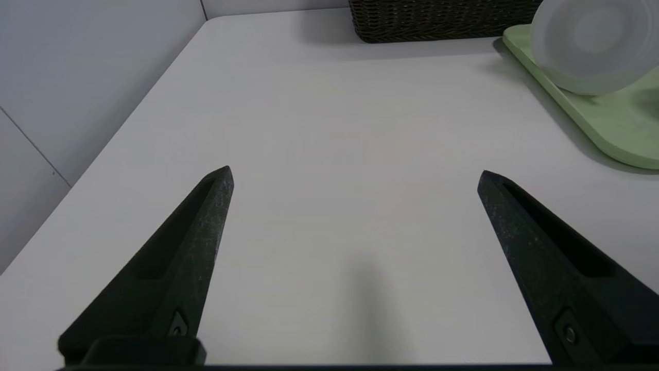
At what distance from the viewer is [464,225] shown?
0.218 metres

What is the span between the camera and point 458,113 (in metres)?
0.311

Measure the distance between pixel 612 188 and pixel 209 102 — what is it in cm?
36.5

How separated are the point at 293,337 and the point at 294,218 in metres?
0.083

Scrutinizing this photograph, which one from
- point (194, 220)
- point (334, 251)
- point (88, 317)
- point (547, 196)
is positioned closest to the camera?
point (88, 317)

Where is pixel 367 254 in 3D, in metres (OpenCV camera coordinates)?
(0.024, 0.041, 0.208)

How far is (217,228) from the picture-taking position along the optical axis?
107 mm

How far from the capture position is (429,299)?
0.603 feet

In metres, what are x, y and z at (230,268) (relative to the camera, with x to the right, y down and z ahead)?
(-0.062, 0.050, 0.207)

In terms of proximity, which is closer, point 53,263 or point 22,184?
point 53,263

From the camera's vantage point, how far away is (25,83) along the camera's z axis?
0.841 ft

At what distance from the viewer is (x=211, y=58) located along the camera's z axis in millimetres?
441

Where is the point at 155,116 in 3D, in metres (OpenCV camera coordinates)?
(-0.182, -0.075, 0.346)

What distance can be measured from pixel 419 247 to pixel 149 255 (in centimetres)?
16.4

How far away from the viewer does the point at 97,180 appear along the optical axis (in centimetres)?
27.8

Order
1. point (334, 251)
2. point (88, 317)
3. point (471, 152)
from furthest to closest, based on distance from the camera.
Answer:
point (471, 152)
point (334, 251)
point (88, 317)

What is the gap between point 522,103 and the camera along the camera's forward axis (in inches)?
12.41

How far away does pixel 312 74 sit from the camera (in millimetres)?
388

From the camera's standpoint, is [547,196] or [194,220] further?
[547,196]

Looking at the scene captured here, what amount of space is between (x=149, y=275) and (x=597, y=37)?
1.259 ft

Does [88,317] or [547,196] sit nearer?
[88,317]

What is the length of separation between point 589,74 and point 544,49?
46mm

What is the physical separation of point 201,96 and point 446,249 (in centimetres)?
30.3
